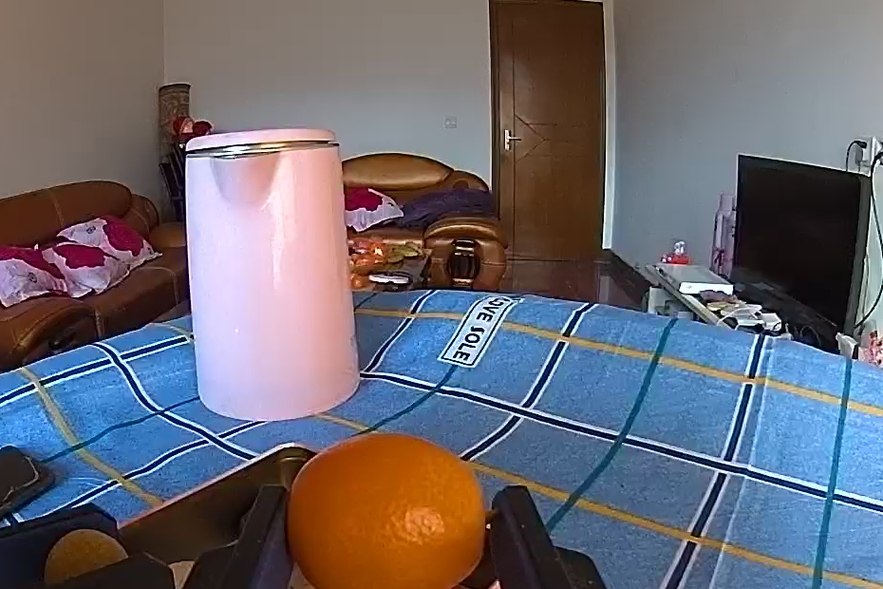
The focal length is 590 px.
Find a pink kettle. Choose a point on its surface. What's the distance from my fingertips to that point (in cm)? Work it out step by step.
Where the fingertips would meet: pixel (394, 511), depth ≈ 12.9 cm
Pink kettle: pixel (269, 273), depth ≈ 41.0 cm
Forward = object depth - fingertip depth = 41.0 - 12.9 = 28.1 cm
Right of the fingertips ≈ -8.8 cm
Down from the fingertips ≈ -9.2 cm
Straight-line distance = √(forward² + right² + down²) = √(28.1² + (-8.8)² + (-9.2)²) = 30.8 cm
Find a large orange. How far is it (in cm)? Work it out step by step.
Position in the image: (385, 512)
Edges: (288, 519), (484, 519)
Apparent size = 484 - 288 = 196 px
True size ≈ 3.7 cm
Depth = focal length × true size / apparent size = 590 × 3.7 / 196 = 11.1 cm
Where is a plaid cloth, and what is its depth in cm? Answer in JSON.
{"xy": [749, 486], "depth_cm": 31.4}
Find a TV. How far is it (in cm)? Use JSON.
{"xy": [801, 217], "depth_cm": 141.6}
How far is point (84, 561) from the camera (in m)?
0.14
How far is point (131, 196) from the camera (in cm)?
340.9
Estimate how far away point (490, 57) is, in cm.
392.0
